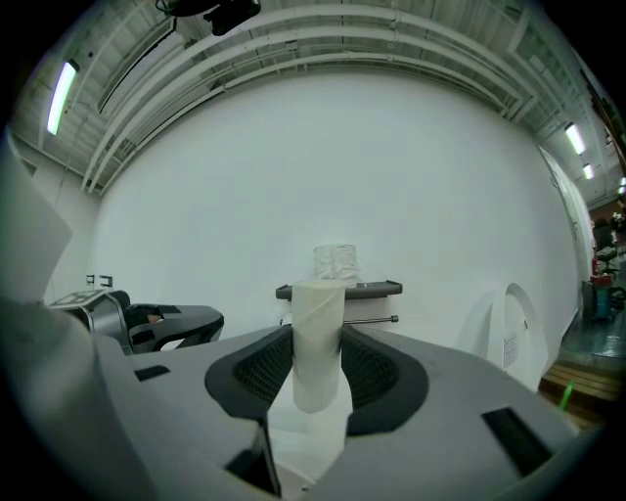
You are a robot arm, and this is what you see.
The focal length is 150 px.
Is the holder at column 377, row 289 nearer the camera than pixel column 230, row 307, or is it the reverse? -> It's the holder at column 377, row 289.
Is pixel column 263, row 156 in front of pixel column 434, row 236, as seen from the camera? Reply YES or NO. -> NO
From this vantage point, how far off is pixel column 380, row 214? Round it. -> The depth is 43 centimeters.
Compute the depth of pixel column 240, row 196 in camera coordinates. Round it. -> 50 centimeters, roughly.
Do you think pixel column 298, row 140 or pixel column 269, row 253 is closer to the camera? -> Pixel column 269, row 253, it seems.
